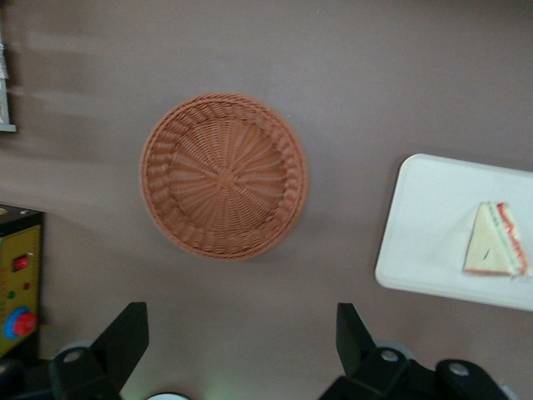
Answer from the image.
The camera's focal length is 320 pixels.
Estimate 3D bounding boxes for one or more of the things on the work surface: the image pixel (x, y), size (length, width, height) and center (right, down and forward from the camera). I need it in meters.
- brown wicker basket: [224, 176], [0.282, 0.282, 0.061], [-0.072, -0.038, 0.587] m

